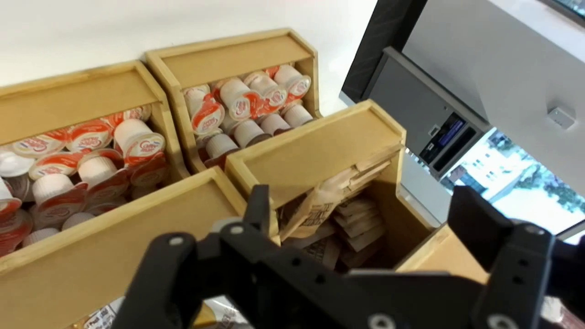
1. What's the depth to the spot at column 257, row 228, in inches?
About 5.0 inches
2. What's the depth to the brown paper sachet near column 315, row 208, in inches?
About 10.1 inches
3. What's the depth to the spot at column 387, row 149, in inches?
About 11.6 inches
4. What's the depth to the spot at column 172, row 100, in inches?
About 10.7 inches
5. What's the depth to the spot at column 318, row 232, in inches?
About 12.6 inches
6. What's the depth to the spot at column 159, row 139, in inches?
About 11.0 inches
